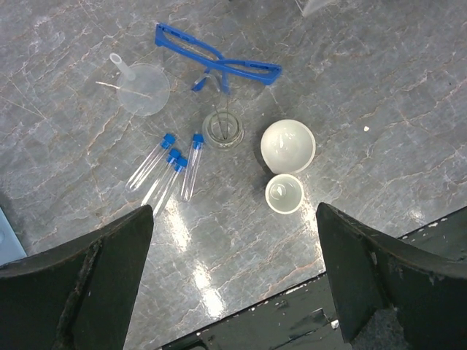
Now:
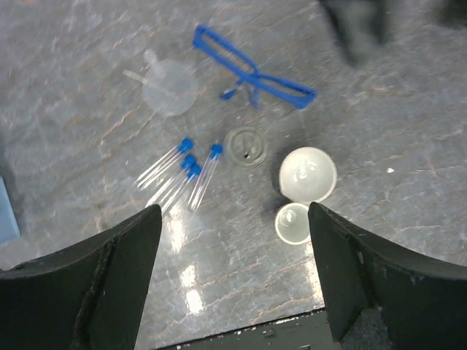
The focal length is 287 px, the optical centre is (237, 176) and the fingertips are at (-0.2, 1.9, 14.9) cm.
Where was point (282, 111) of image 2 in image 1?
[254, 92]
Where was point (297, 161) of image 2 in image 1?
[275, 135]
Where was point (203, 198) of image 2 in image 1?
[194, 188]
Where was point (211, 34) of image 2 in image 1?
[171, 31]
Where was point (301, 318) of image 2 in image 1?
[309, 284]
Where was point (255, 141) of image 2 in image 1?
[230, 122]
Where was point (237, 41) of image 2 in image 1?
[198, 33]
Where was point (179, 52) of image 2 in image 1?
[145, 54]
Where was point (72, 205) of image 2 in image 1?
[71, 218]
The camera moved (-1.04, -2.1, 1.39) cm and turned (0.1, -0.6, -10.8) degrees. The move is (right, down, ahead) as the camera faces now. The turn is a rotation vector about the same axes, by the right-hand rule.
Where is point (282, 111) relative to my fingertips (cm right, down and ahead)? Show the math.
In image 1: (254, 92)
Lens distortion: small
Corrected for the turn = (254, 92) rotated by (-0.1, 0.6, 10.8) degrees = (272, 97)
Disparity in y = 97 - 111 = -14 px
Pixels from centre = 97 - 176 = -79 px
Depth = (focal length × move down - pixels from centre × move ahead) / disparity = (287 × (-2.1) - (-79) × 1.39) / (-14) = (-602.7 - (-109.81)) / (-14) = -492.89 / (-14) = 35.2 cm
Right of the camera = (x - centre x) × depth / focal length = (282 - 237) × 35.2 / 287 = 5.5 cm
Down from the camera = (y - centre y) × depth / focal length = (111 - 176) × 35.2 / 287 = -8.0 cm
Offset = (right, down, depth) - fingertips = (5.5, -8.0, 35.2) - (-0.2, 1.9, 14.9) = (5.7, -9.9, 20.3) cm
Would the fingertips close on that exact spot? no
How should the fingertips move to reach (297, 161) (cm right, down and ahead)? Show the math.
In image 1: (275, 135)
Lens distortion: small
Corrected for the turn = (275, 135) rotated by (-0.1, 0.6, 10.8) degrees = (285, 144)
Disparity in y = 144 - 161 = -17 px
Pixels from centre = 144 - 176 = -32 px
Depth = (focal length × move down - pixels from centre × move ahead) / disparity = (287 × (-2.1) - (-32) × 1.39) / (-17) = (-602.7 - (-44.48)) / (-17) = -558.22 / (-17) = 32.8 cm
Right of the camera = (x - centre x) × depth / focal length = (297 - 237) × 32.8 / 287 = 6.9 cm
Down from the camera = (y - centre y) × depth / focal length = (161 - 176) × 32.8 / 287 = -1.7 cm
Offset = (right, down, depth) - fingertips = (6.9, -1.7, 32.8) - (-0.2, 1.9, 14.9) = (7.1, -3.6, 17.9) cm
Would the fingertips close on that exact spot? no
